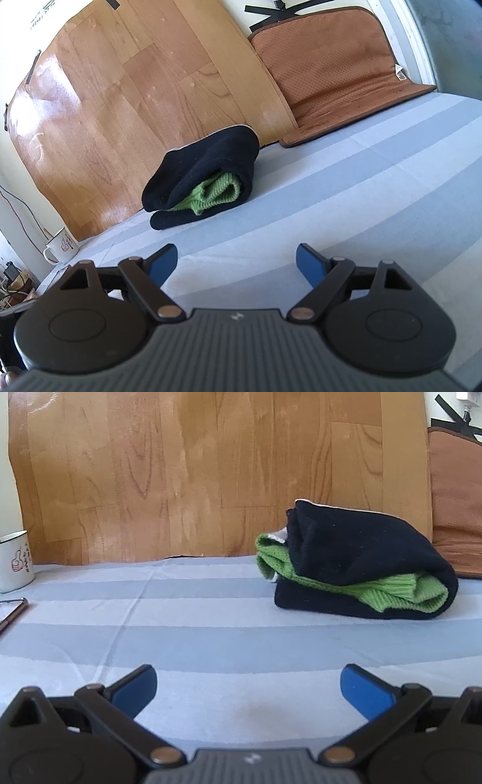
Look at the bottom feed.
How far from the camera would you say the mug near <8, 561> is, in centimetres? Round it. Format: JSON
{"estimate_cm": 37}
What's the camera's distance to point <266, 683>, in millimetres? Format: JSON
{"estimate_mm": 200}
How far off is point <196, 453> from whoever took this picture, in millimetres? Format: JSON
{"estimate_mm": 426}
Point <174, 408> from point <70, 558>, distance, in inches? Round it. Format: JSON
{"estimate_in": 13}
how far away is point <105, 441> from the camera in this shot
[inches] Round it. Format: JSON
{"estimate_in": 16}
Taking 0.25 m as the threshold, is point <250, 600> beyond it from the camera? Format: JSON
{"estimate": true}
